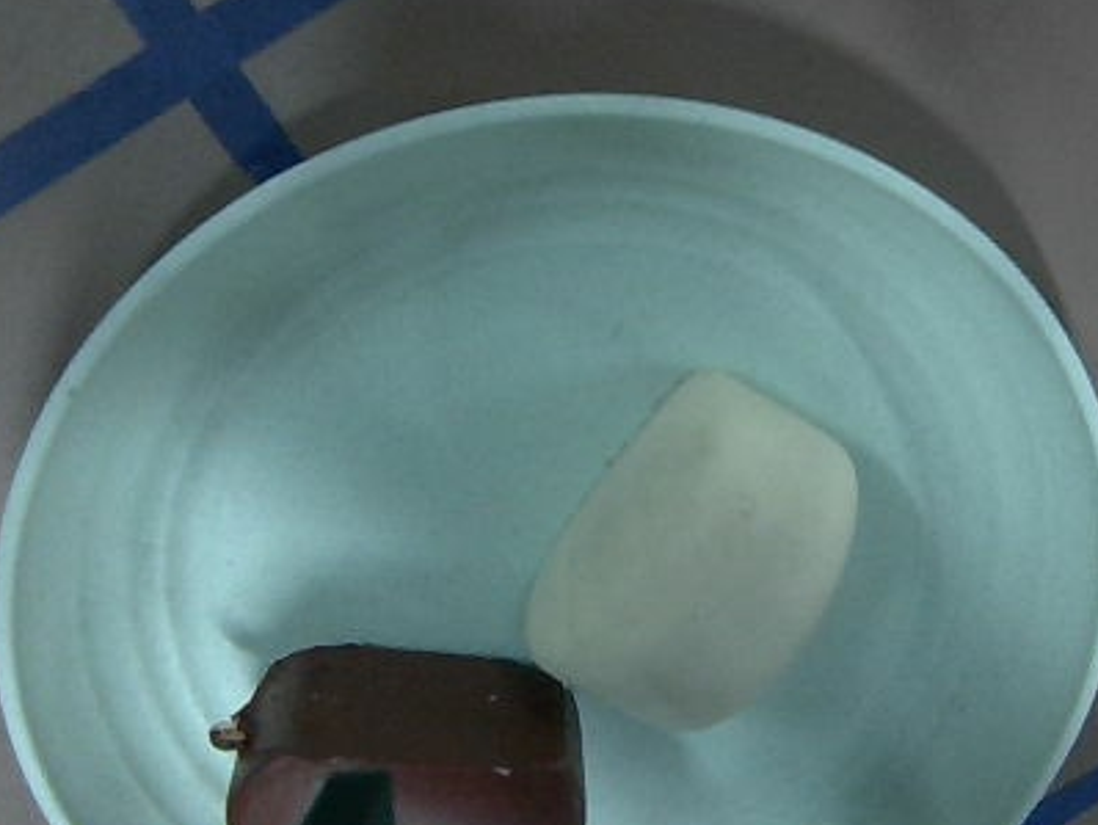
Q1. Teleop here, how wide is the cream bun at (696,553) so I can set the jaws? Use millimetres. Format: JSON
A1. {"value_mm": 48}

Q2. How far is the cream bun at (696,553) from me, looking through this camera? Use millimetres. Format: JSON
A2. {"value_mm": 231}

